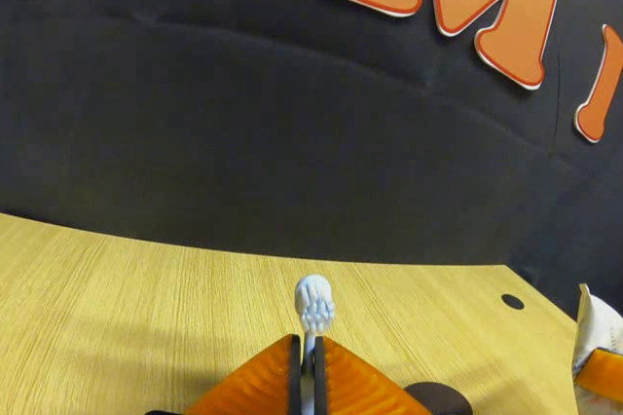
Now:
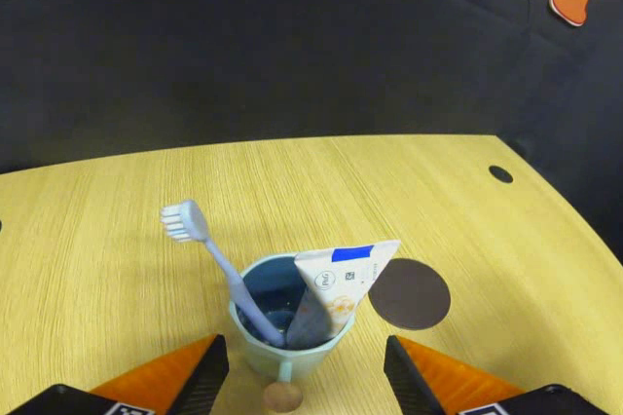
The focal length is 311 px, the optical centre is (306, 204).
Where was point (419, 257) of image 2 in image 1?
[439, 378]
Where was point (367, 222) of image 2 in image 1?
[390, 347]
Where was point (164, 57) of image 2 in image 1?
[213, 149]
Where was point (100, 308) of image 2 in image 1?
[89, 397]
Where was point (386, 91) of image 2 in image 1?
[417, 218]
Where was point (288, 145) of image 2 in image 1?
[313, 264]
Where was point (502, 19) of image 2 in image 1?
[529, 148]
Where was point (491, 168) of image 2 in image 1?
[503, 296]
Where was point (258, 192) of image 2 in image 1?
[280, 309]
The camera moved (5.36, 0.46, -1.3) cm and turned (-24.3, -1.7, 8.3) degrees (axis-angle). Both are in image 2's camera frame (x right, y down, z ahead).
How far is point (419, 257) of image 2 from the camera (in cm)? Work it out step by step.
Match in image 1: (439, 378)
Lens distortion: too large to triangulate
Estimated depth ≈ 36.3 cm
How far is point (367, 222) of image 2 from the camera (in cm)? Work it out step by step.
Match in image 1: (390, 347)
Lens distortion: too large to triangulate
Estimated depth ≈ 39.6 cm
